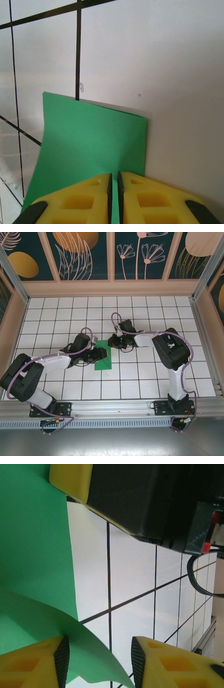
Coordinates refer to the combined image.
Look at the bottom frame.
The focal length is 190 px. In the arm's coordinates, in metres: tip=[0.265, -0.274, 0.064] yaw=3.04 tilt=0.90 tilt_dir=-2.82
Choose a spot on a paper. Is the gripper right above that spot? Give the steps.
Paper: pixel (9, 548)
Spot straight below the gripper: (85, 637)
Offset right in the picture ~ -0.019 m
Offset up in the picture ~ 0.049 m
Picture right, in the arm's axes = (cos(yaw), sin(yaw)) = (cos(3.04), sin(3.04)) = (-0.995, 0.101)
Picture up, in the arm's axes = (-sin(yaw), cos(yaw)) = (-0.101, -0.995)
Move = offset right * picture right + offset up * picture up = -0.019 * (-0.995, 0.101) + 0.049 * (-0.101, -0.995) = (0.014, -0.051) m
Target = tip + move = (0.265, -0.274) + (0.014, -0.051) = (0.279, -0.325) m
Distance to move = sqrt(0.014**2 + (-0.051)**2) = 0.053 m
Lined up (within 0.02 m)? 0.053 >= 0.02, so no
